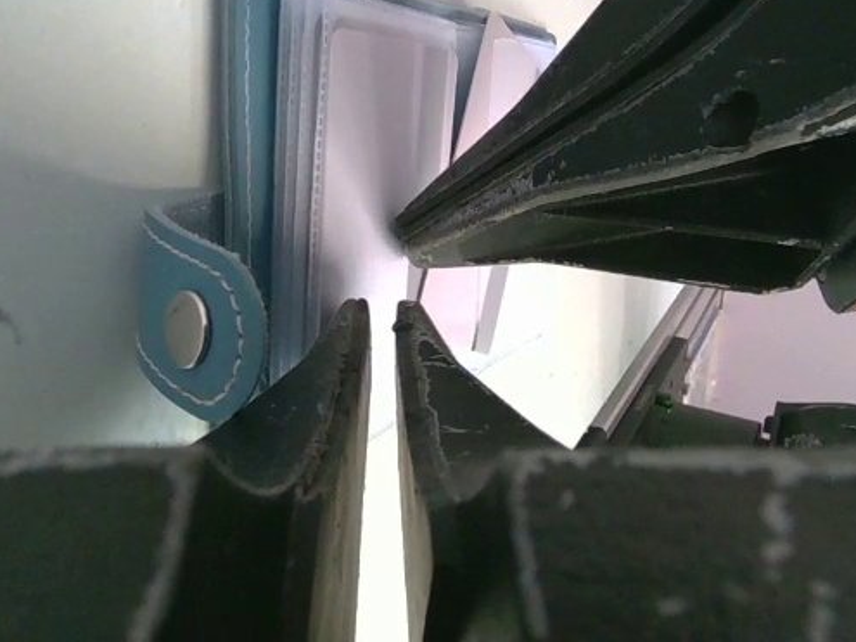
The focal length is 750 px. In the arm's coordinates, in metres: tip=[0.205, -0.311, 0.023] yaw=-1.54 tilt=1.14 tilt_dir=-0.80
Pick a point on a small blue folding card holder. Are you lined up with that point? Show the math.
Small blue folding card holder: pixel (203, 386)
Spot straight below the gripper: (303, 302)
Error right in the image ≈ -0.045 m
Error up in the image ≈ 0.002 m
Image right, in the arm's axes = (cos(yaw), sin(yaw)) = (cos(-1.54), sin(-1.54)) = (0.031, -1.000)
Image up, in the arm's axes = (-sin(yaw), cos(yaw)) = (1.000, 0.031)
Move = error right · image right + error up · image up = -0.045 · (0.031, -1.000) + 0.002 · (1.000, 0.031) = (0.001, 0.045) m
Goal = tip + move = (0.205, -0.311) + (0.001, 0.045) = (0.206, -0.266) m
Length of the move = √(0.001² + 0.045²) = 0.045 m
Lined up (within 0.02 m)? 0.045 ≥ 0.02, so no
